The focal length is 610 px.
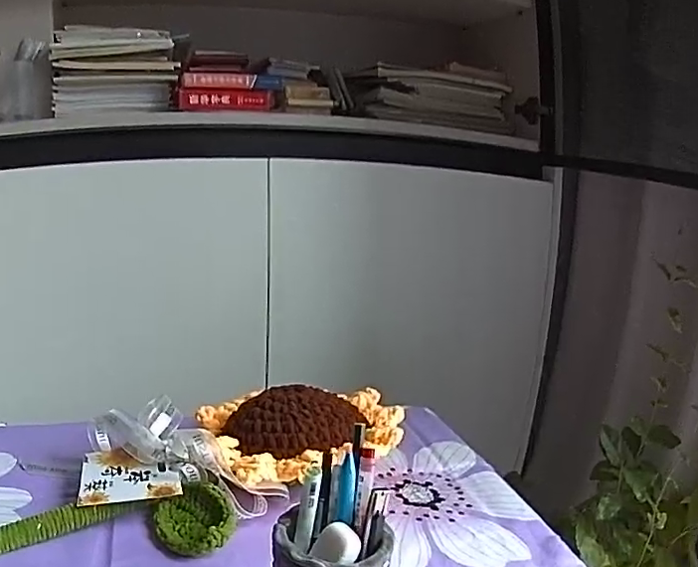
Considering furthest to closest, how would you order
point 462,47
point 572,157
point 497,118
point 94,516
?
point 462,47
point 497,118
point 572,157
point 94,516

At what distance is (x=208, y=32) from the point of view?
111.8 cm

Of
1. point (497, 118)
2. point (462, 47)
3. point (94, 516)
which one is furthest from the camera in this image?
point (462, 47)

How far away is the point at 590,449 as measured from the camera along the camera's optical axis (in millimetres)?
1067

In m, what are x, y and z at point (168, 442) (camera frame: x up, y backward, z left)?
(-0.140, -0.509, 0.158)

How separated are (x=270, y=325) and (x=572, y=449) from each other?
0.646 meters

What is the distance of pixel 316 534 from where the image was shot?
0.346 metres

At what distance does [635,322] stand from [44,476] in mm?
929

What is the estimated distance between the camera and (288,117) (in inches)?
35.53

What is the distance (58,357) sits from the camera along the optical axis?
0.820m

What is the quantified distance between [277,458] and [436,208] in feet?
1.926

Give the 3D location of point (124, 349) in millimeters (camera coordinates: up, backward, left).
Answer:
(-94, -855, 330)

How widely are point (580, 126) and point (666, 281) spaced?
0.969 feet

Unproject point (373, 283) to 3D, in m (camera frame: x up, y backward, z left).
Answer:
(0.002, -0.981, -0.039)

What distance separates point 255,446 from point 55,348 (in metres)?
0.448

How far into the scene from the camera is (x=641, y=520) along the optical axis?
706mm

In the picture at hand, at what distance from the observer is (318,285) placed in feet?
3.108

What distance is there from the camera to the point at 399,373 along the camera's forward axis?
1.031 metres

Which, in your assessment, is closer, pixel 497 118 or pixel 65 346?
pixel 65 346

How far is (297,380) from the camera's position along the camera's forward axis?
0.966 m

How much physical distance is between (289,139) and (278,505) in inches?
22.56

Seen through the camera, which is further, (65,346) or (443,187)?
(443,187)

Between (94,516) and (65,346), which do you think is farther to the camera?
(65,346)
